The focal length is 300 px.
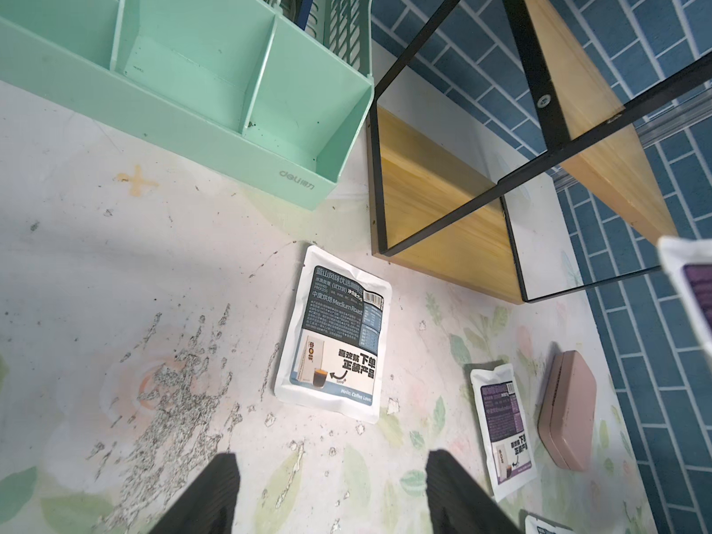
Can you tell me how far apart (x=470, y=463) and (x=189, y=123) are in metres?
0.38

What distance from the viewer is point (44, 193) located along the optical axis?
16.5 cm

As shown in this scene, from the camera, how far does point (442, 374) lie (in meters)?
0.32

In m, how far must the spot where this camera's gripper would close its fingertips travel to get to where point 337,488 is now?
0.16

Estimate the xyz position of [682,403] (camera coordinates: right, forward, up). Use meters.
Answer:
(0.581, 0.572, -0.230)

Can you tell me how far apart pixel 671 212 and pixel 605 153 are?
0.58m

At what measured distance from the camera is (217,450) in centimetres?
17.5

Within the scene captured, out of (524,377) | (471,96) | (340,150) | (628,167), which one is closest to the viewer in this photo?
(340,150)

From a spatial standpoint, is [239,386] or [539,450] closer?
[239,386]

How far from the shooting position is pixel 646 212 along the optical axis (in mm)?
280

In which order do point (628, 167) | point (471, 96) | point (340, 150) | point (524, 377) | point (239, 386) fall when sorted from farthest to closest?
point (471, 96)
point (524, 377)
point (628, 167)
point (340, 150)
point (239, 386)

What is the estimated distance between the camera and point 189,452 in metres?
0.17

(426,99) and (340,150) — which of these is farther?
(426,99)

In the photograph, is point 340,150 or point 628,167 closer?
point 340,150

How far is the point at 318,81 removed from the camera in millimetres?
243

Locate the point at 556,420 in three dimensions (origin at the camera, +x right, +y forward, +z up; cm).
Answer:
(25.4, 39.4, -18.5)

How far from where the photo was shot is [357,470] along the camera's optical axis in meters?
0.23

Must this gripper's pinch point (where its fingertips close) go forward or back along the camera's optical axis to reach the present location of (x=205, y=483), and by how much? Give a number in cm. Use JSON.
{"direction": "back", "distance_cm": 1.9}

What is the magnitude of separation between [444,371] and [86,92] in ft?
1.20

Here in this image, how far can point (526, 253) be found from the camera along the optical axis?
550 mm

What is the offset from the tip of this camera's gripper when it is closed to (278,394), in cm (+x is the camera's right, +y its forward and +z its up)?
(-4.8, 11.4, -3.0)

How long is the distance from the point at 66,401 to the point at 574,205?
934mm

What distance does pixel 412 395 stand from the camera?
28.9 centimetres

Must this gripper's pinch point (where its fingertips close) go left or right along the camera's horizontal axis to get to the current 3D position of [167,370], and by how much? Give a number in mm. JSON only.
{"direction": "left", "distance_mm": 110}

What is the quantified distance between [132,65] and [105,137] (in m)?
0.05

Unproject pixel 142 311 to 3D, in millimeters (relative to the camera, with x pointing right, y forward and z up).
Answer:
(-134, 176, -26)

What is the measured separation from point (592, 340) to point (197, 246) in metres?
0.72
